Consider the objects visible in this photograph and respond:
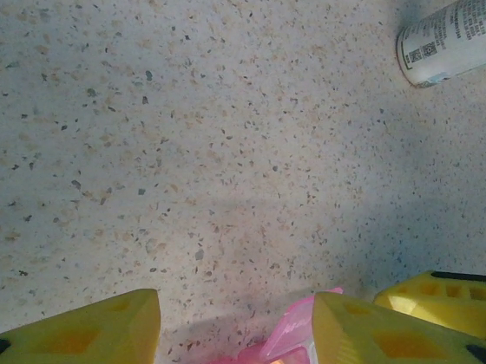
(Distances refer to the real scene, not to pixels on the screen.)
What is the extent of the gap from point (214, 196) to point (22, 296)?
0.09 meters

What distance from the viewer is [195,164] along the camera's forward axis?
0.16 m

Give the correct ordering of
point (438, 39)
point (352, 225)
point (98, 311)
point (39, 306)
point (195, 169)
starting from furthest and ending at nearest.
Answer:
point (438, 39)
point (352, 225)
point (195, 169)
point (39, 306)
point (98, 311)

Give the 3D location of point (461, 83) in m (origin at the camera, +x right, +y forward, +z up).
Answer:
(0.204, 0.321, 0.092)

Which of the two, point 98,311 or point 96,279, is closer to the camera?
point 98,311

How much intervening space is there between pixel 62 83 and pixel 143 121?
0.113ft

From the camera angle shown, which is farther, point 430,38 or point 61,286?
point 430,38

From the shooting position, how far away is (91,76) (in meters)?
0.14

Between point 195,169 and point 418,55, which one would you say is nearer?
point 195,169

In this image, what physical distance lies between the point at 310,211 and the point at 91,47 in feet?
0.45

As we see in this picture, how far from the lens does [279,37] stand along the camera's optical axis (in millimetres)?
197

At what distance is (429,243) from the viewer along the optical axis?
0.26 meters

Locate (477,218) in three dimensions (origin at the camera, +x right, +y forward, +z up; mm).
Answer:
(211, 309, -33)

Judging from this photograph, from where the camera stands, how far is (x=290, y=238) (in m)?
0.18

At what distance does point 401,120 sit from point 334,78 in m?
0.07

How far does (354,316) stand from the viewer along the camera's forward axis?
0.07 metres

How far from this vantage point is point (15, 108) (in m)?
0.12

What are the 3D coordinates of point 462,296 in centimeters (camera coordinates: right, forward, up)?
(11.6, 18.0, -6.0)

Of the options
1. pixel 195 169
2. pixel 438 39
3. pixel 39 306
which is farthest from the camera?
pixel 438 39

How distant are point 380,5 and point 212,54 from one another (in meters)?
0.17

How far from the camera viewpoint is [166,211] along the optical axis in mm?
147

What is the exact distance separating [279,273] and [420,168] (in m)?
0.16

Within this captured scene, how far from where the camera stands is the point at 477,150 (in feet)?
1.06
